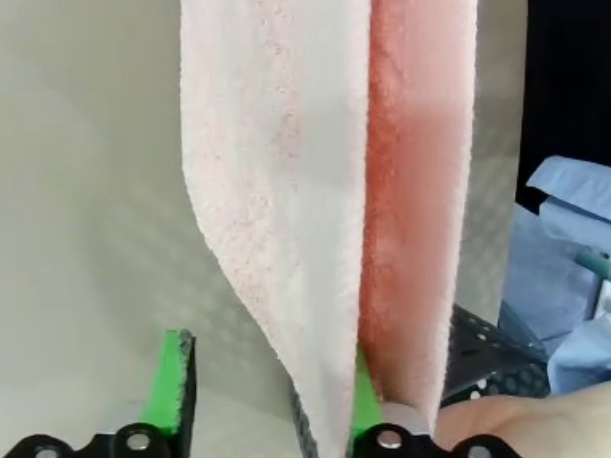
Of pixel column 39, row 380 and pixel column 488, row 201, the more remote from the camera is pixel column 488, row 201.
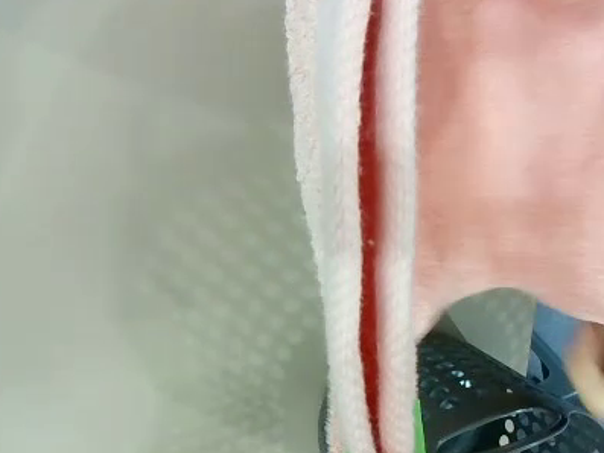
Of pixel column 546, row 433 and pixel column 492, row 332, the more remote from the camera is pixel column 492, row 332.
